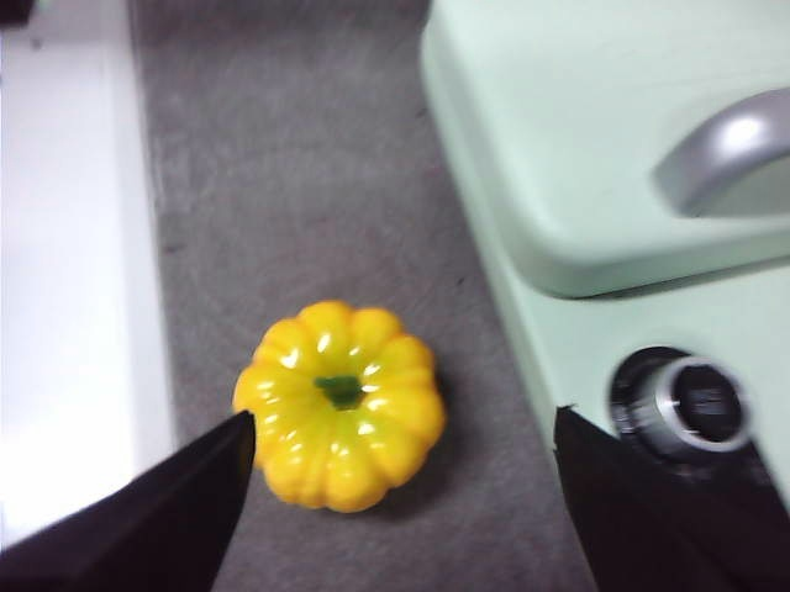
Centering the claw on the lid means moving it 0.069 metres right and 0.063 metres up.
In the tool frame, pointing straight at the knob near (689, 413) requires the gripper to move down.
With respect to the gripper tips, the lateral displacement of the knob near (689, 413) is 0.091 metres right.
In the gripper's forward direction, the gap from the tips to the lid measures 0.122 metres.
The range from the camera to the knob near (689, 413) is 0.181 metres.
